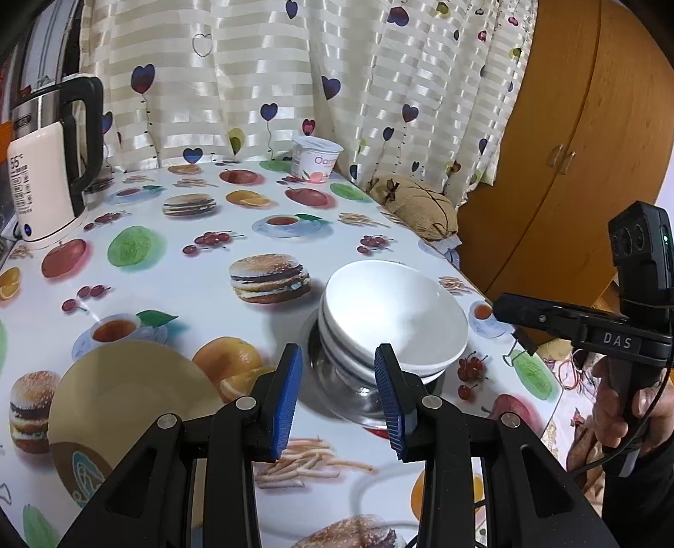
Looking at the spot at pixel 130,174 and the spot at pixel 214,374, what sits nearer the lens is the spot at pixel 214,374.
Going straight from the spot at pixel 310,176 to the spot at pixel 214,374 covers 47.0 cm.
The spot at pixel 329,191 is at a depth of 55.5 cm.
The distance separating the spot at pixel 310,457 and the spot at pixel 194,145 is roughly 61.2 cm.
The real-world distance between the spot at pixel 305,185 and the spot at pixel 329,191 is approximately 5.2 cm.
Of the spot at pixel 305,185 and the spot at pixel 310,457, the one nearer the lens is the spot at pixel 310,457.
